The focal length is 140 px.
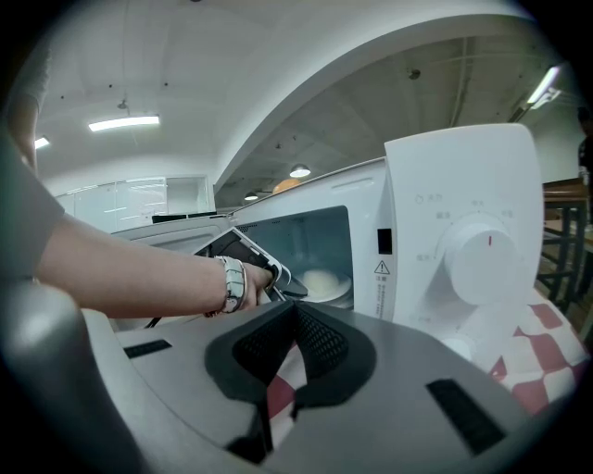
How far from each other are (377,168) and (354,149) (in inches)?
195.56

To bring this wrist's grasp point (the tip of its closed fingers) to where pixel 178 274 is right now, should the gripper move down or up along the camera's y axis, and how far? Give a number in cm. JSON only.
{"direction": "up", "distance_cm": 2.1}

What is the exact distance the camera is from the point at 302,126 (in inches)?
109.34

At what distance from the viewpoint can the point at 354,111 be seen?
231.5 centimetres

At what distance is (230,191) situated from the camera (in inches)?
188.95

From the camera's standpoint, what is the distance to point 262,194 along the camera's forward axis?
5606mm

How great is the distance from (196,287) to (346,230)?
0.387 metres

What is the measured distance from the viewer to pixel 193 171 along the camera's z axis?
8.635 ft

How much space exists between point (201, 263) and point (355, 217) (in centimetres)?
15.0

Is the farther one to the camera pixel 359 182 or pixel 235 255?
pixel 235 255

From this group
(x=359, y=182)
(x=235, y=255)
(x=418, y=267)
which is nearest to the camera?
(x=418, y=267)

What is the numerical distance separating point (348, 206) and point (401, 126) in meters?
4.561

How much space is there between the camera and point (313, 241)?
1.622 ft

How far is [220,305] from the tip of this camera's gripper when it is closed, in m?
0.068

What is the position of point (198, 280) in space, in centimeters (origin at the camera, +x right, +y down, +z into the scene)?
(-8.6, 4.0, 10.4)

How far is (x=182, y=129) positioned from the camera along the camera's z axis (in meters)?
2.131

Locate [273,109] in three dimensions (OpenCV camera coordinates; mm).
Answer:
(-241, -1299, 1147)

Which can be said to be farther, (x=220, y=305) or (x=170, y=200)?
(x=170, y=200)

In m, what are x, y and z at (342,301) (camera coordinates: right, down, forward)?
(0.085, 0.123, 0.241)

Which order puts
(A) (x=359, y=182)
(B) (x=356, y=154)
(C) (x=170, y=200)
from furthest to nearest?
(B) (x=356, y=154) → (C) (x=170, y=200) → (A) (x=359, y=182)

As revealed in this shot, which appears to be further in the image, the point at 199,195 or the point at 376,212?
the point at 199,195

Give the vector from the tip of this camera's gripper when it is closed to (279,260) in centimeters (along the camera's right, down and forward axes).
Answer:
(-4.9, 2.7, 33.1)

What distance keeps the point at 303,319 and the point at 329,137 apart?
14.071 ft

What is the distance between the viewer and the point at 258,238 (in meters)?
0.377

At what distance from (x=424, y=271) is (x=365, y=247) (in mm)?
59

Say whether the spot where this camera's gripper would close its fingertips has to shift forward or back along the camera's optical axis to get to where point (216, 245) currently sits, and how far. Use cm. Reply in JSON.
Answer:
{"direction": "forward", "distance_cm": 5.5}

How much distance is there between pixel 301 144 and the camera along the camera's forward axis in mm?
3536
